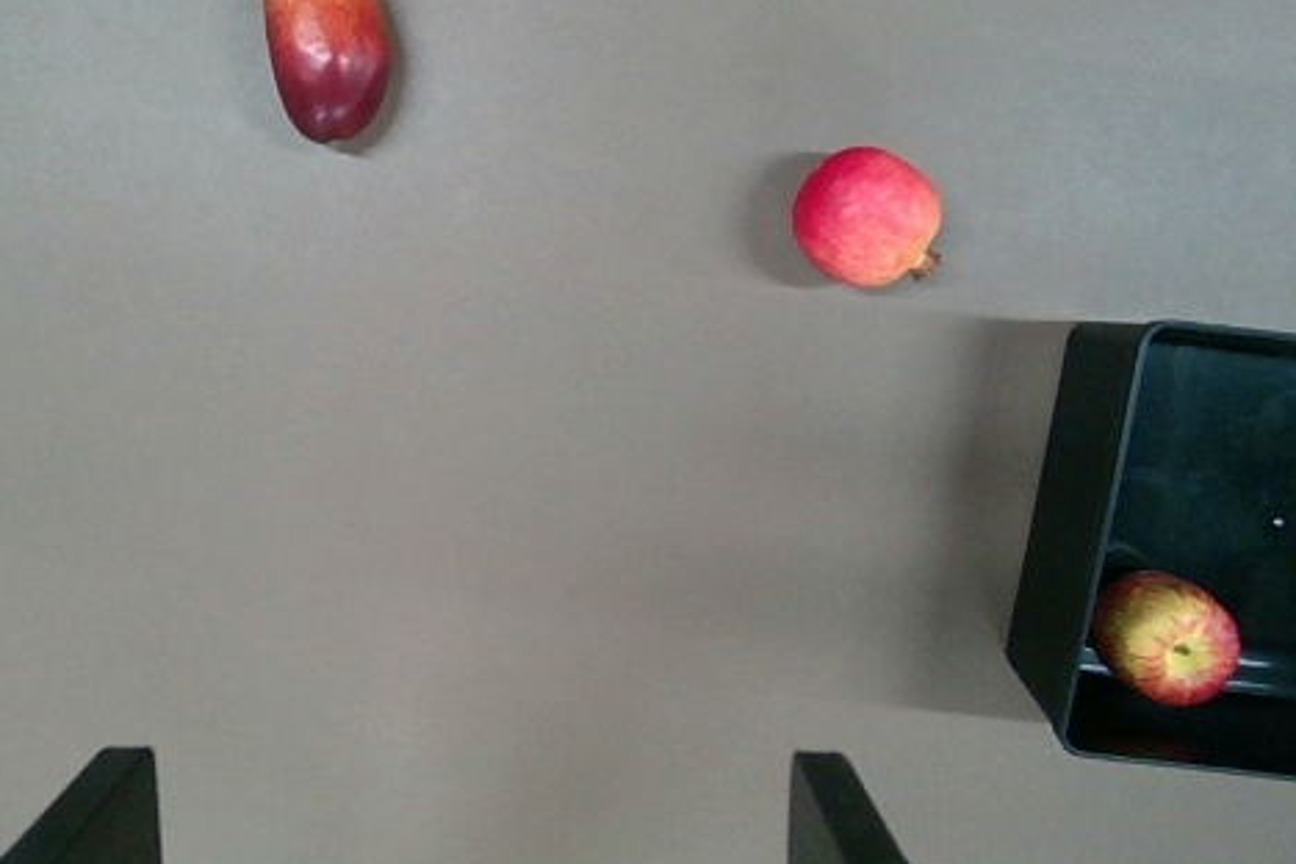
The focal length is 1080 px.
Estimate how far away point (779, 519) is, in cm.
67.3
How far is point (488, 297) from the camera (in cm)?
65.7
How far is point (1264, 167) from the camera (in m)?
0.628
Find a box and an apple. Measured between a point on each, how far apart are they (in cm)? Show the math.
Box: at (1059, 527), depth ≈ 62.6 cm
Apple: at (1167, 638), depth ≈ 61.2 cm
Offset in the image plane ≈ 8.4 cm
Depth offset = 62.6 - 61.2 = 1.4 cm
Total distance = sqrt(offset in the image plane^2 + depth offset^2) = sqrt(8.4^2 + 1.4^2) = 8.5 cm
